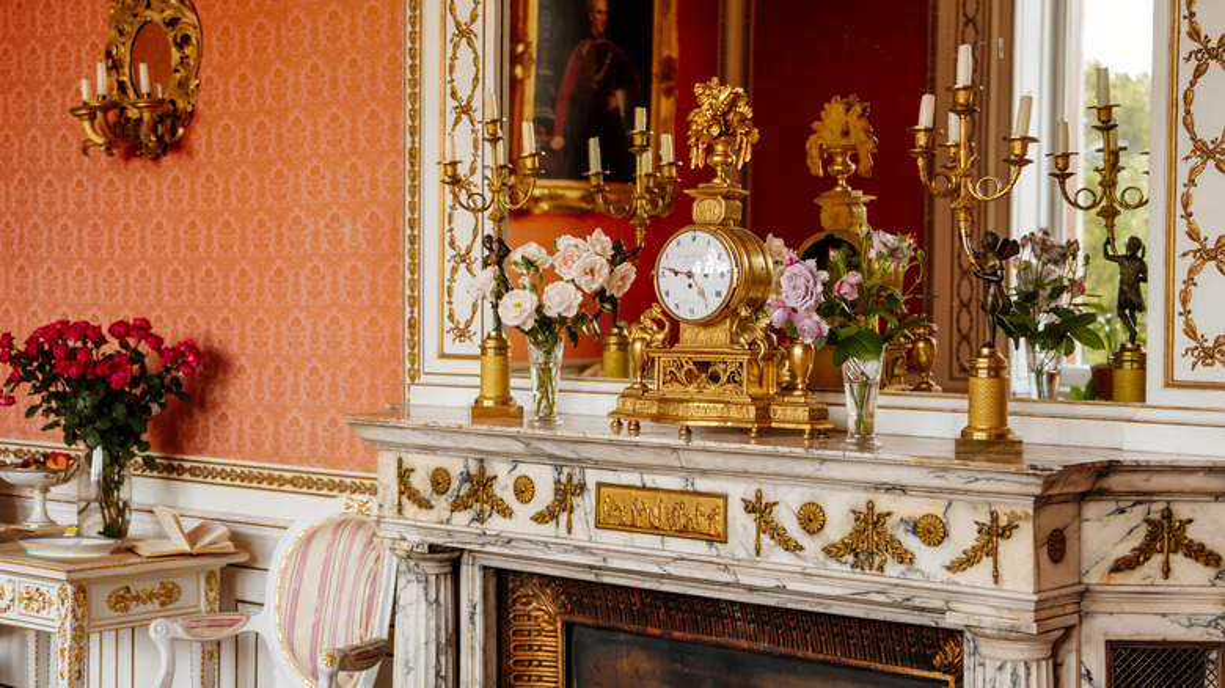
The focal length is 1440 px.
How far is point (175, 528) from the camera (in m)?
4.754
